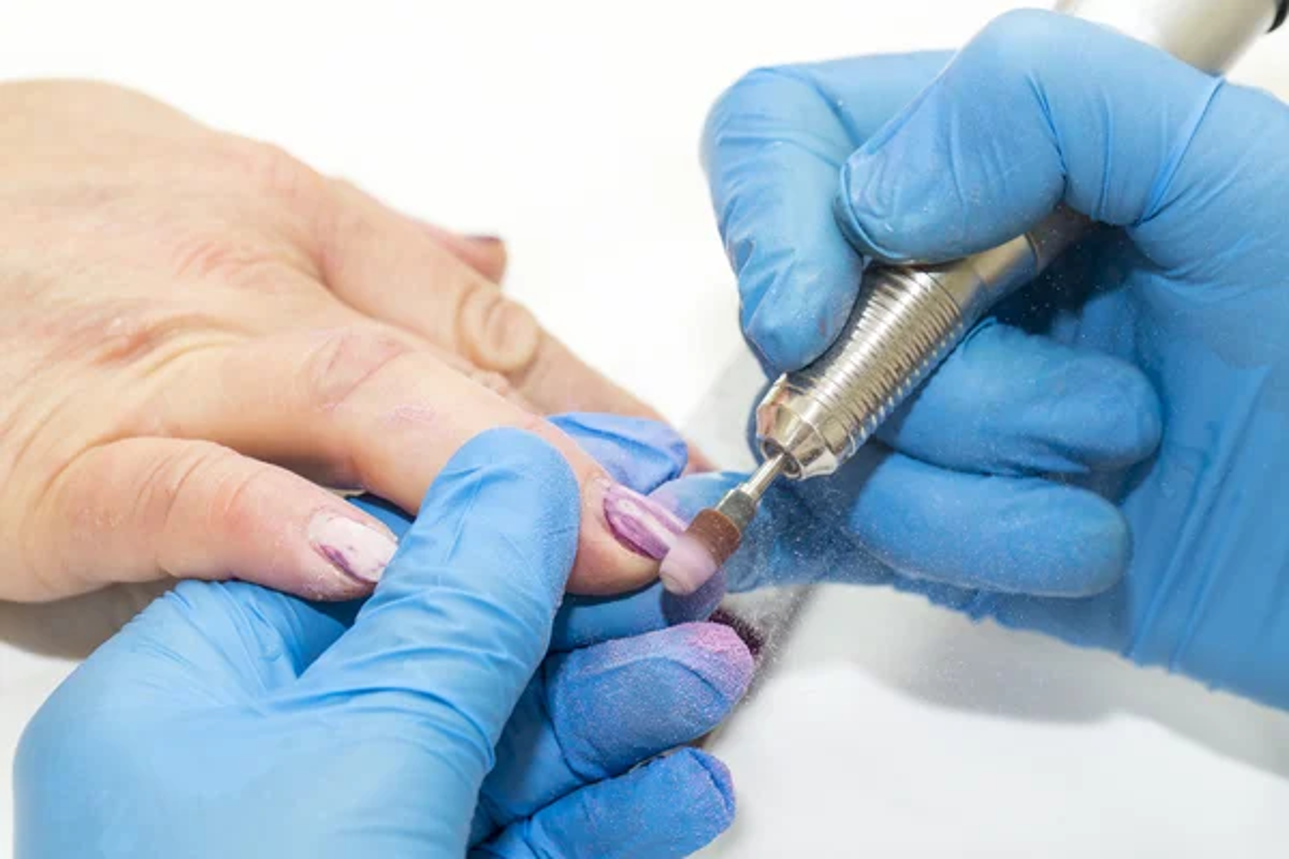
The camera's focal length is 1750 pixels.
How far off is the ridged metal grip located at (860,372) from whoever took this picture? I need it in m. 0.266 meters
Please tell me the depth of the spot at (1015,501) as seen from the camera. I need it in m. 0.292 meters
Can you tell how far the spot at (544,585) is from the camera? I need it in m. 0.264 meters
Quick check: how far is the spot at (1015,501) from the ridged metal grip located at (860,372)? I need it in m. 0.044 meters
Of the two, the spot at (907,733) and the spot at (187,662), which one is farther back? The spot at (907,733)
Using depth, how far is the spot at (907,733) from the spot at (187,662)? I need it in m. 0.131 meters
